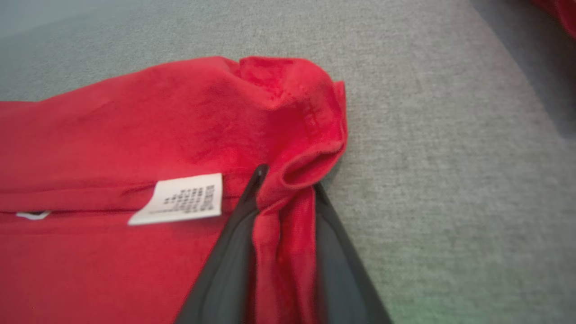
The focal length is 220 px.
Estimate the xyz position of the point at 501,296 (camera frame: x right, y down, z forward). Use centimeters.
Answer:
(6.8, 4.3, 6.6)

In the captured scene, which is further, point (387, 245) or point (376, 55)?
point (376, 55)

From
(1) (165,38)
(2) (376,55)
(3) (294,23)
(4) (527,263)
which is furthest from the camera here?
(1) (165,38)

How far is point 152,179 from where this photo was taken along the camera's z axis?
0.098 m

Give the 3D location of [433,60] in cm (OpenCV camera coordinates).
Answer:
(7.5, -5.1, 11.2)

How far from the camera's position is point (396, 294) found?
0.232 feet

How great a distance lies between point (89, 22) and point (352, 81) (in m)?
0.311

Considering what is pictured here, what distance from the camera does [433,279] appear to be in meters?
0.071

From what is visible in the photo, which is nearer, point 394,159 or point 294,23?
point 394,159

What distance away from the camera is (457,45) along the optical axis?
0.115m

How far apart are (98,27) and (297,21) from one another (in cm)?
22.0

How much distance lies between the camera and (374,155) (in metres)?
0.093

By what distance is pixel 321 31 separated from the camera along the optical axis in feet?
0.460

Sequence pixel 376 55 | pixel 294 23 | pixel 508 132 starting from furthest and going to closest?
pixel 294 23 → pixel 376 55 → pixel 508 132

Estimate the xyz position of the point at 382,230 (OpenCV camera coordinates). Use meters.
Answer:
(0.034, 0.026, 0.080)

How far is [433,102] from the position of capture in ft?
0.329

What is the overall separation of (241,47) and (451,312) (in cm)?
16.7

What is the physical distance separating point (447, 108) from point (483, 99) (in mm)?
17

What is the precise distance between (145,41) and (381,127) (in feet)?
0.633

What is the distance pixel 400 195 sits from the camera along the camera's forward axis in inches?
3.31

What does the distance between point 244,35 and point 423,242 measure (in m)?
0.159

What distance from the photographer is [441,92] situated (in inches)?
4.02
